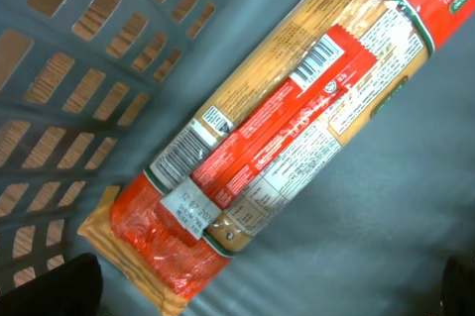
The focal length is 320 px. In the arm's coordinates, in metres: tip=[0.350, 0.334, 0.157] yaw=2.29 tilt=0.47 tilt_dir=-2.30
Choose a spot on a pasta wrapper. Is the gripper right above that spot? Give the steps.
Pasta wrapper: at (285, 149)
Going straight down, the gripper lands at: (274, 213)
Gap right in the image ≈ 0.006 m
Gap up in the image ≈ 0.040 m
Image right, in the arm's axes = (cos(yaw), sin(yaw)) = (cos(2.29), sin(2.29)) = (-0.659, 0.752)
Image up, in the arm's axes = (-sin(yaw), cos(yaw)) = (-0.752, -0.659)
Move = gap right * image right + gap up * image up = 0.006 * (-0.659, 0.752) + 0.040 * (-0.752, -0.659) = (-0.034, -0.022) m
New position = tip + move = (0.350, 0.334) + (-0.034, -0.022) = (0.316, 0.312) m
Length of the move = sqrt((-0.034)^2 + (-0.022)^2) = 0.040 m
Lined up (within 0.02 m)? 0.040 >= 0.02, so no
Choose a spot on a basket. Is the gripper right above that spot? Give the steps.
Basket: at (7, 97)
Going straight down, the gripper lands at: (274, 213)
Gap right in the image ≈ -0.105 m
Gap up in the image ≈ 0.058 m
Image right, in the arm's axes = (cos(yaw), sin(yaw)) = (cos(2.29), sin(2.29)) = (-0.659, 0.752)
Image up, in the arm's axes = (-sin(yaw), cos(yaw)) = (-0.752, -0.659)
Move = gap right * image right + gap up * image up = -0.105 * (-0.659, 0.752) + 0.058 * (-0.752, -0.659) = (0.026, -0.117) m
New position = tip + move = (0.350, 0.334) + (0.026, -0.117) = (0.376, 0.217) m
Length of the move = sqrt(0.026^2 + (-0.117)^2) = 0.120 m
Lined up (within 0.02 m)? 0.120 >= 0.02, so no
